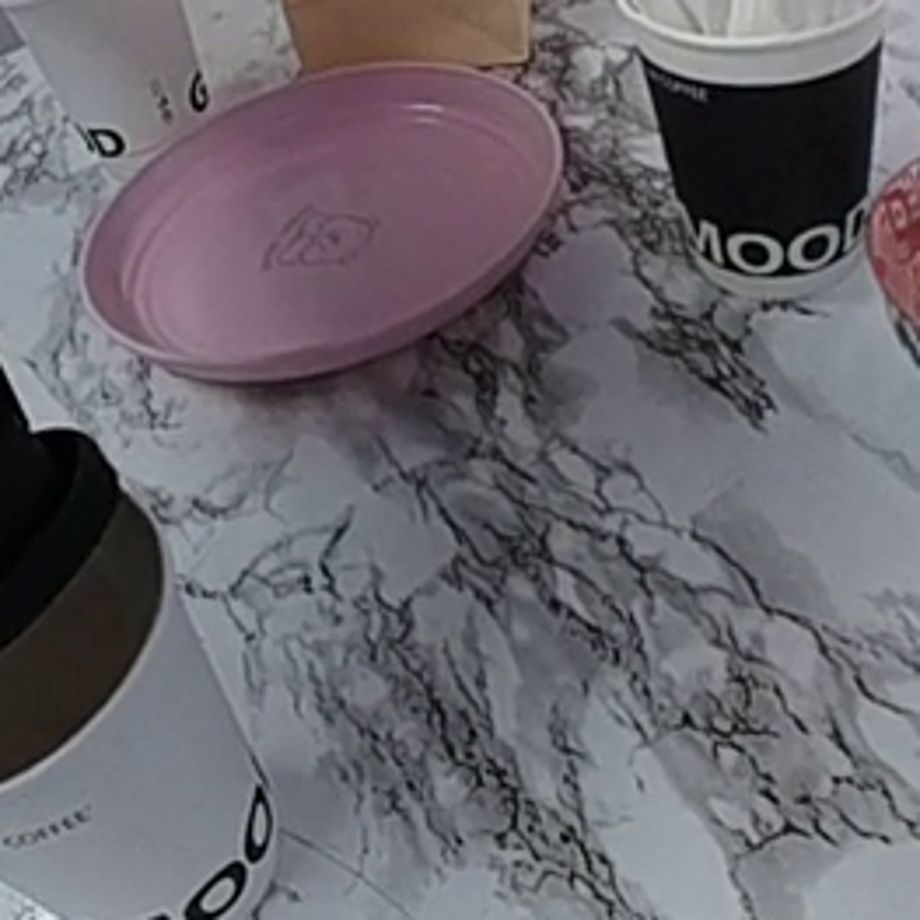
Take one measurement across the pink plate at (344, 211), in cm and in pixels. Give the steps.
True size ≈ 19.5 cm
Edge pixels: (95, 310), (557, 136)
Apparent size = √((557 - 95)² + (310 - 136)²) = 494 px
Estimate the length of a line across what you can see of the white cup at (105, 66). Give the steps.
True size ≈ 7.1 cm
Edge pixels: (53, 93), (188, 25)
Apparent size = √((188 - 53)² + (93 - 25)²) = 151 px
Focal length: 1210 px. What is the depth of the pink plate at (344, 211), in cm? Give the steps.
Depth = focal length · true size / apparent size = 1210 · 19.5 / 494 = 47.8 cm
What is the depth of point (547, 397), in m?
0.397
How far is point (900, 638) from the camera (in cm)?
30.2
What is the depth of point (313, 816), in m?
0.314
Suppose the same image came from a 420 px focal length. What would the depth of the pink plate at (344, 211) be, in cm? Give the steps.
Depth = focal length · true size / apparent size = 420 · 19.5 / 494 = 16.6 cm
